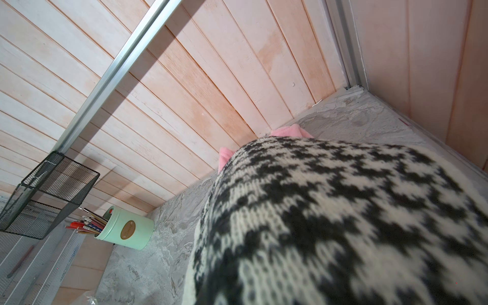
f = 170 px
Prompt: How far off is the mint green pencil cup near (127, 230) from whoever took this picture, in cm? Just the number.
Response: 57.9

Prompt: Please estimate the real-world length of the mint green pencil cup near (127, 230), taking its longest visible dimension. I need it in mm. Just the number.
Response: 146

